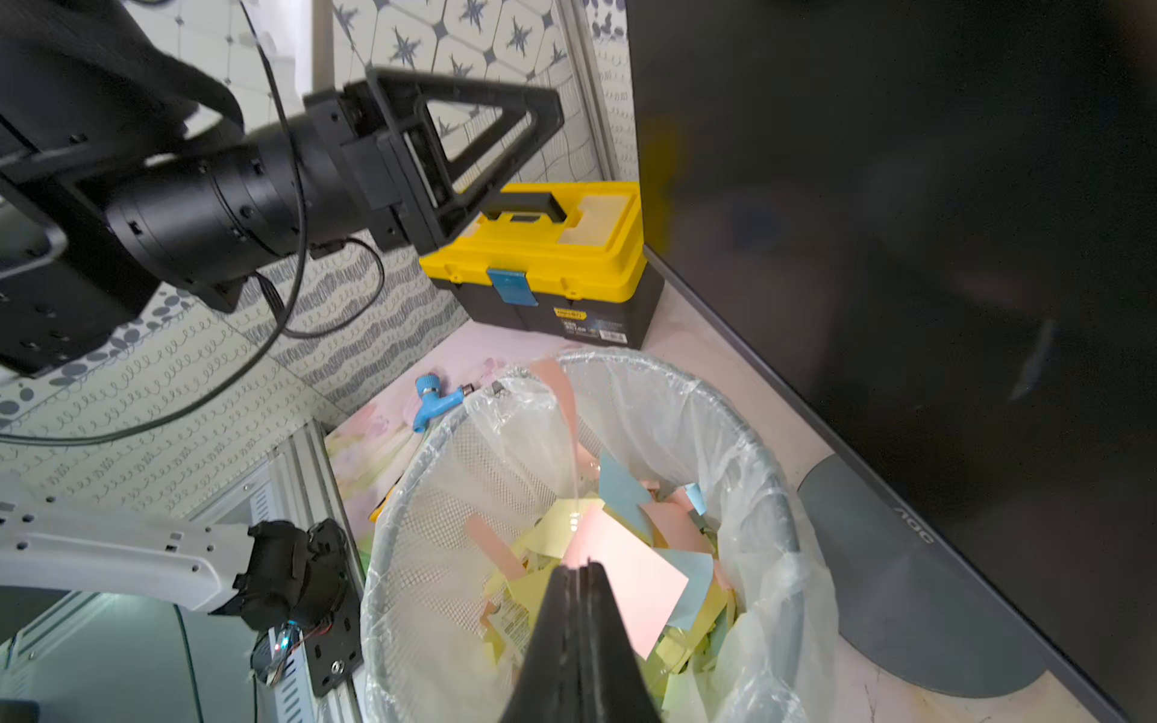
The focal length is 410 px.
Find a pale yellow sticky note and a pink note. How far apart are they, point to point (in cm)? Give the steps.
Pale yellow sticky note: pixel (548, 538), depth ≈ 34.1 cm
Pink note: pixel (484, 535), depth ≈ 31.4 cm
Gap across the image ≈ 5.0 cm
Depth gap = 34.1 - 31.4 = 2.7 cm
Total distance = √(gap across the image² + depth gap²) = √(5.0² + 2.7²) = 5.7 cm
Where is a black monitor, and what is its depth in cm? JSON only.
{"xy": [898, 161], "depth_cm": 16.4}
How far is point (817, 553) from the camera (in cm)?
19.3
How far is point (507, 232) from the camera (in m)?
0.575
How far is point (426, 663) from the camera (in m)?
0.231
